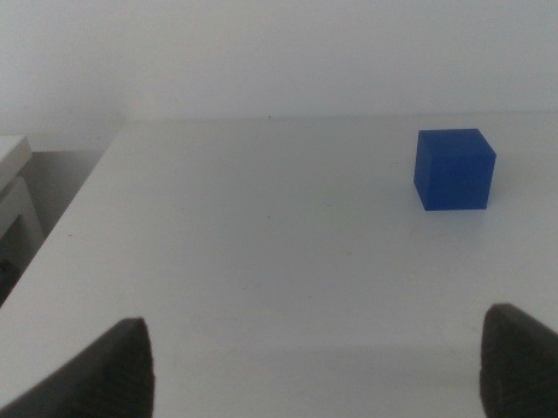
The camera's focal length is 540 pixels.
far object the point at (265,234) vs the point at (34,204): the point at (34,204)
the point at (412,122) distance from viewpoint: 62.1 centimeters
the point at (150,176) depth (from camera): 54.3 centimeters
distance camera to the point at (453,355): 31.9 centimeters
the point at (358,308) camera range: 36.0 centimeters
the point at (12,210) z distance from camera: 60.7 centimeters
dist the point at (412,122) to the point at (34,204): 48.3 centimeters
